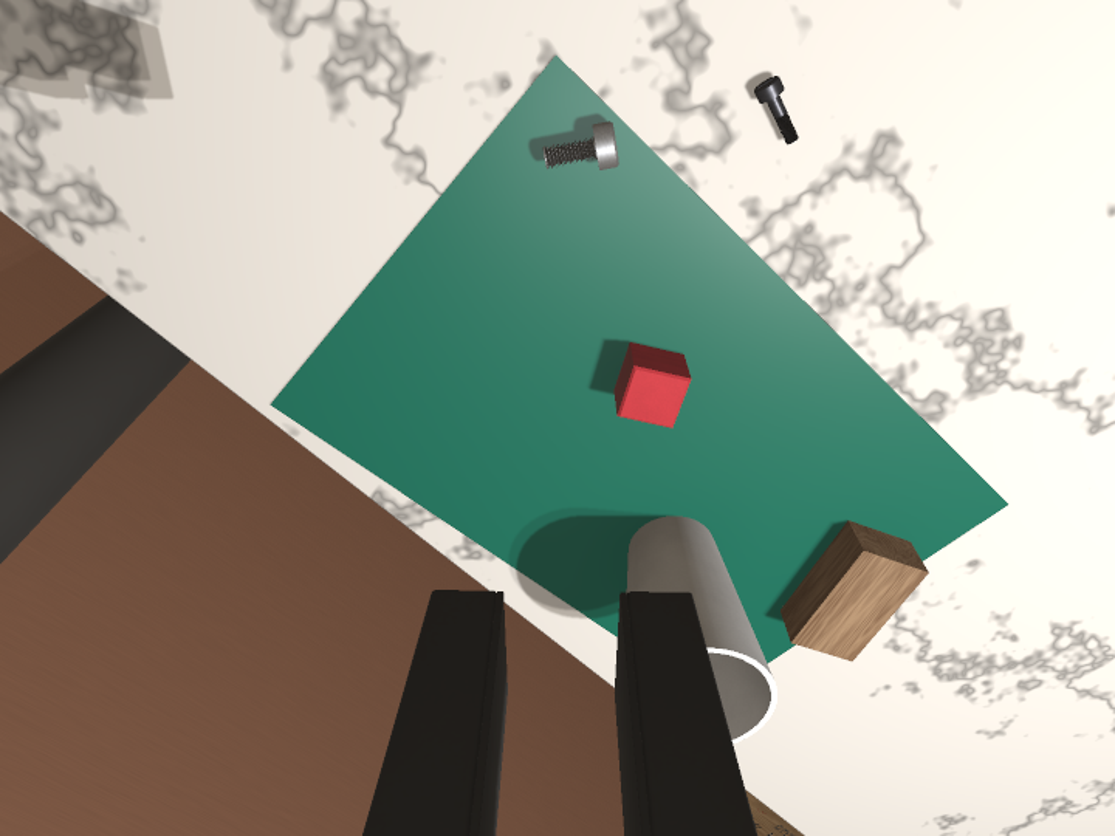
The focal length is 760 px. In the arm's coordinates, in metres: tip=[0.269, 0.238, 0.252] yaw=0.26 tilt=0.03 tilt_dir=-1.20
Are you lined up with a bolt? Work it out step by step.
Bolt: pixel (587, 149)
Going straight down, the gripper lands at: (562, 175)
Offset right in the image ≈ 0.010 m
Offset up in the image ≈ 0.014 m
Image right, in the arm's axes = (cos(yaw), sin(yaw)) = (cos(0.26), sin(0.26)) = (0.966, 0.257)
Image up, in the arm's axes = (-sin(yaw), cos(yaw)) = (-0.257, 0.966)
Move = offset right * image right + offset up * image up = 0.010 * (0.966, 0.257) + 0.014 * (-0.257, 0.966) = (0.006, 0.016) m
Target = tip + move = (0.269, 0.238) + (0.006, 0.016) = (0.275, 0.254) m
Distance to move = sqrt(0.006^2 + 0.016^2) = 0.017 m
Lined up (within 0.02 m)? 0.017 < 0.02, so yes
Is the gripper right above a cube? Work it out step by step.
Cube: pixel (651, 384)
Going straight down, the gripper lands at: (562, 175)
Offset right in the image ≈ 0.042 m
Offset up in the image ≈ -0.091 m
Image right, in the arm's axes = (cos(yaw), sin(yaw)) = (cos(0.26), sin(0.26)) = (0.966, 0.257)
Image up, in the arm's axes = (-sin(yaw), cos(yaw)) = (-0.257, 0.966)
Move = offset right * image right + offset up * image up = 0.042 * (0.966, 0.257) + (-0.091) * (-0.257, 0.966) = (0.064, -0.077) m
Target = tip + move = (0.269, 0.238) + (0.064, -0.077) = (0.333, 0.161) m
Distance to move = sqrt(0.064^2 + (-0.077)^2) = 0.100 m
Lined up (within 0.02 m)? 0.100 >= 0.02, so no
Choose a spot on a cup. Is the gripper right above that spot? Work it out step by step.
Cup: pixel (722, 616)
Going straight down, the gripper lands at: (562, 175)
Offset right in the image ≈ 0.077 m
Offset up in the image ≈ -0.186 m
Image right, in the arm's axes = (cos(yaw), sin(yaw)) = (cos(0.26), sin(0.26)) = (0.966, 0.257)
Image up, in the arm's axes = (-sin(yaw), cos(yaw)) = (-0.257, 0.966)
Move = offset right * image right + offset up * image up = 0.077 * (0.966, 0.257) + (-0.186) * (-0.257, 0.966) = (0.122, -0.160) m
Target = tip + move = (0.269, 0.238) + (0.122, -0.160) = (0.391, 0.078) m
Distance to move = sqrt(0.122^2 + (-0.160)^2) = 0.201 m
Lined up (within 0.02 m)? 0.201 >= 0.02, so no
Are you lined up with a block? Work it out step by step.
Block: pixel (852, 592)
Going straight down, the gripper lands at: (562, 175)
Offset right in the image ≈ 0.166 m
Offset up in the image ≈ -0.226 m
Image right, in the arm's axes = (cos(yaw), sin(yaw)) = (cos(0.26), sin(0.26)) = (0.966, 0.257)
Image up, in the arm's axes = (-sin(yaw), cos(yaw)) = (-0.257, 0.966)
Move = offset right * image right + offset up * image up = 0.166 * (0.966, 0.257) + (-0.226) * (-0.257, 0.966) = (0.218, -0.176) m
Target = tip + move = (0.269, 0.238) + (0.218, -0.176) = (0.487, 0.062) m
Distance to move = sqrt(0.218^2 + (-0.176)^2) = 0.280 m
Lined up (within 0.02 m)? 0.280 >= 0.02, so no
